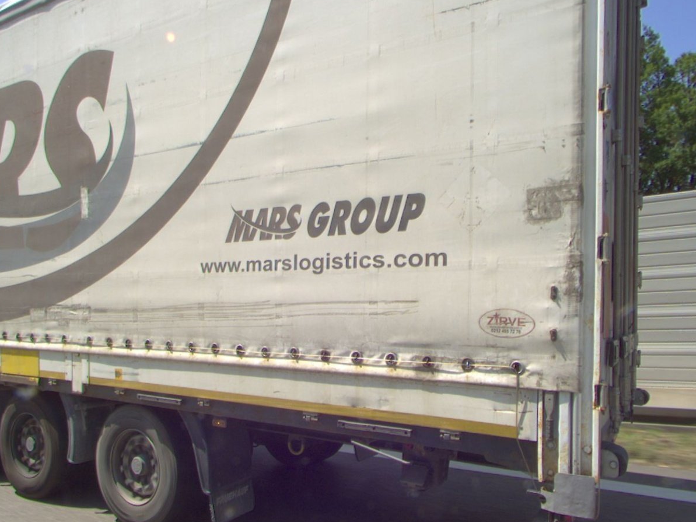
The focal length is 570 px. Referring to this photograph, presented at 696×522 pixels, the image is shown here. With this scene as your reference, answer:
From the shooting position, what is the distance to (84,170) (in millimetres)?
4167

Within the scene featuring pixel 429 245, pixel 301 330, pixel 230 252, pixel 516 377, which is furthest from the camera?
pixel 230 252

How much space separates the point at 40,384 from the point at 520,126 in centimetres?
386

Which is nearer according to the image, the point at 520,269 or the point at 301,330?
the point at 520,269

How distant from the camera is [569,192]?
258 centimetres

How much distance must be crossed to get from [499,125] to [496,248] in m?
0.54

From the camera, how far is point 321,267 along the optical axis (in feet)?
10.0

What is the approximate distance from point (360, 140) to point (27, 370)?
10.8 feet

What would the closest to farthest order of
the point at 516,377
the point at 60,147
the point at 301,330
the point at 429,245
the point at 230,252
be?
1. the point at 516,377
2. the point at 429,245
3. the point at 301,330
4. the point at 230,252
5. the point at 60,147

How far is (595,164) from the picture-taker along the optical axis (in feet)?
8.33

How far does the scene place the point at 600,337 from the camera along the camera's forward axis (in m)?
2.44

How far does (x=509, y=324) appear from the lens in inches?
104

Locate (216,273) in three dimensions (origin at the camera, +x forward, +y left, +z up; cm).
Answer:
(348, 81, -8)

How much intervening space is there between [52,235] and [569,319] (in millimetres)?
3705

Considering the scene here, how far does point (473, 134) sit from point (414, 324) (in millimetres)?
908

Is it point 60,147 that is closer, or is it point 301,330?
point 301,330

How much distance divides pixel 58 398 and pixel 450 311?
326cm

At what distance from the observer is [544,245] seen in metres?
2.58

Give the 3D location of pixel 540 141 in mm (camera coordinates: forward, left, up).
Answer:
(2635, -846, 504)

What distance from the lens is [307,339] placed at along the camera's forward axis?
123 inches

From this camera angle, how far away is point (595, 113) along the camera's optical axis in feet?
8.33

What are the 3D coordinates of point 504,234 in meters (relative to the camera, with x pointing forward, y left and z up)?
(2.69, -0.71, 0.11)
